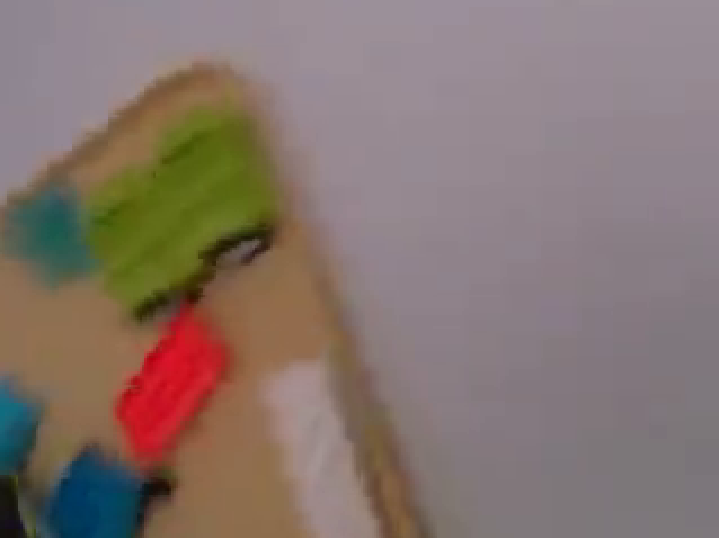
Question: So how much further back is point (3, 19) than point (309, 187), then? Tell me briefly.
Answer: 111 millimeters farther.

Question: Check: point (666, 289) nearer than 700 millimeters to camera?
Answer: yep

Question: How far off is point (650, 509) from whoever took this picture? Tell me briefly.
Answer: Around 286 millimeters.

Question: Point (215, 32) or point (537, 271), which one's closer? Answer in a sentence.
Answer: Point (537, 271) is nearer the lens.

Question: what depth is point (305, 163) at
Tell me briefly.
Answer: Maybe 360 millimeters.

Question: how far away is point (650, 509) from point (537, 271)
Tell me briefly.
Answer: Around 87 millimeters, point to point.

